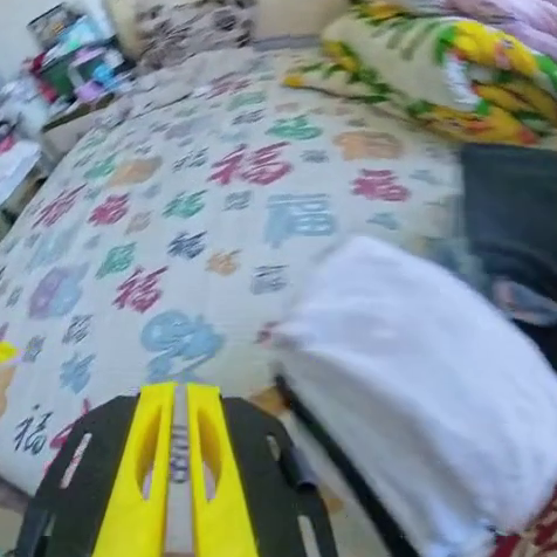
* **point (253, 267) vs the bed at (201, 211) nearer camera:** point (253, 267)
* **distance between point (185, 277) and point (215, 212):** 20 centimetres
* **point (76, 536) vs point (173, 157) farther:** point (173, 157)
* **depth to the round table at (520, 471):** can't see any round table
